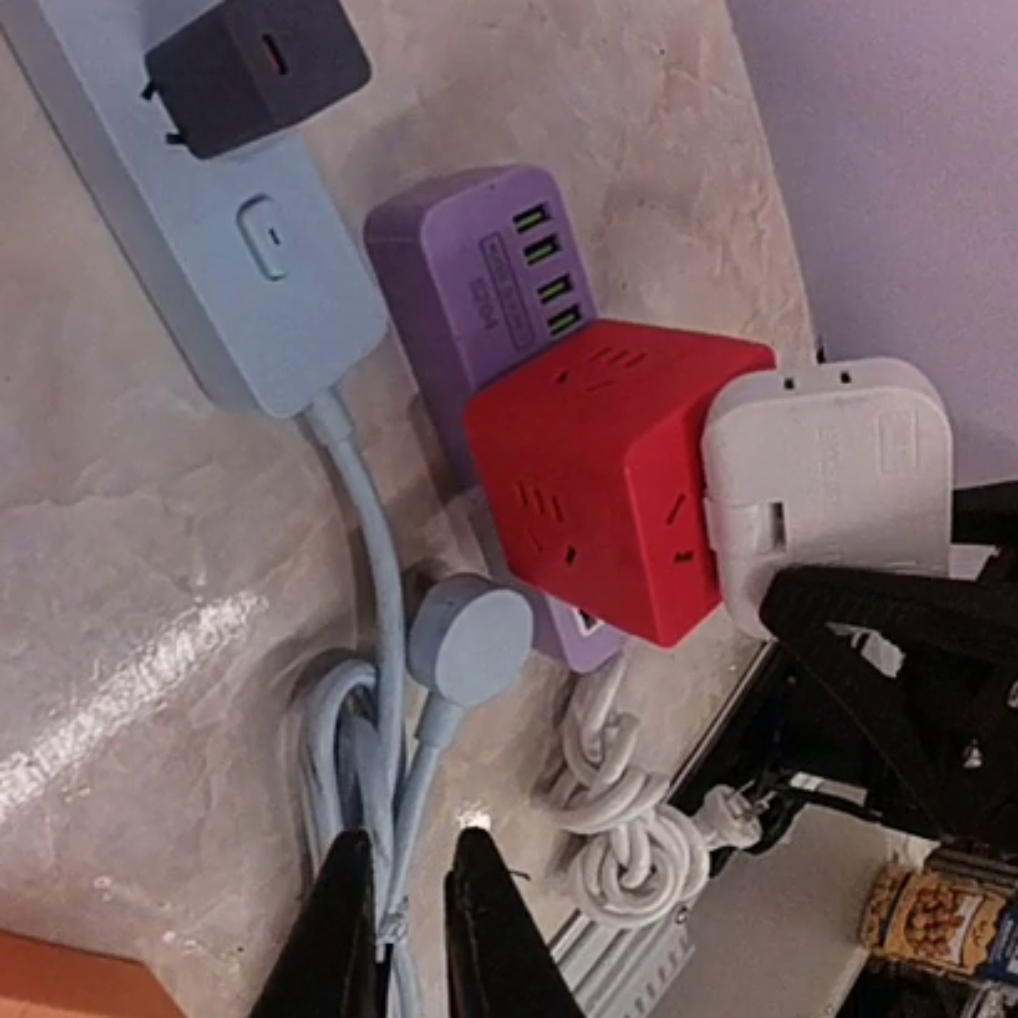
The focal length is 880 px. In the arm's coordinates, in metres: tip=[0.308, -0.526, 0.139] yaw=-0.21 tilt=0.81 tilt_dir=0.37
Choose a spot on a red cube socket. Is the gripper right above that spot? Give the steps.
Red cube socket: at (588, 431)
Where the gripper would land: (45, 634)
Gap right in the picture: about 0.102 m
Gap up in the picture: about 0.043 m
Picture right, in the arm's axes = (cos(yaw), sin(yaw)) = (cos(-0.21), sin(-0.21)) = (0.978, -0.208)
Picture up, in the arm's axes = (-sin(yaw), cos(yaw)) = (0.208, 0.978)
Move = gap right * picture right + gap up * picture up = 0.102 * (0.978, -0.208) + 0.043 * (0.208, 0.978) = (0.109, 0.021) m
New position = tip + move = (0.308, -0.526) + (0.109, 0.021) = (0.417, -0.505) m
Length of the move = sqrt(0.109^2 + 0.021^2) = 0.111 m
Lined up (within 0.02 m)? 0.111 >= 0.02, so no
